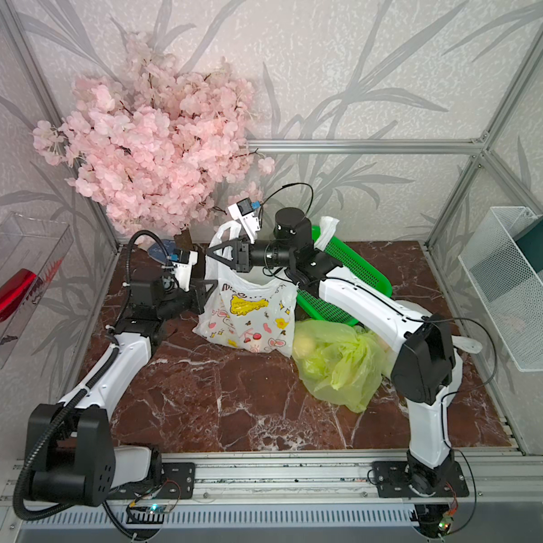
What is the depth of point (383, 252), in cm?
121.2
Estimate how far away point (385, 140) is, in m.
0.973
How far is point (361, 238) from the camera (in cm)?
126.7
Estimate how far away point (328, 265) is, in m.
0.633
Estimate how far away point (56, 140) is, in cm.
69.5
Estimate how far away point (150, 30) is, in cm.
76.4
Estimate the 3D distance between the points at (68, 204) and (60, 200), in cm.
3.2
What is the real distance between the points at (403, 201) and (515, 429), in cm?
72.7
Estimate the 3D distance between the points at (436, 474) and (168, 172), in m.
0.838
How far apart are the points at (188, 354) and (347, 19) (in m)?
0.926
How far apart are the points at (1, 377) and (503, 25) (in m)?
1.386
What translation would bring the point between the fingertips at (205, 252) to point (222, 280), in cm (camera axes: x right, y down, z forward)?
3.4, 6.2, 4.1
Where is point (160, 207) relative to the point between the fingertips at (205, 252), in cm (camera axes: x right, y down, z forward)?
-12.5, -11.6, 9.8
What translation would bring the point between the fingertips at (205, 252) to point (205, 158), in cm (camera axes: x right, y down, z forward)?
-0.3, -21.1, 2.1
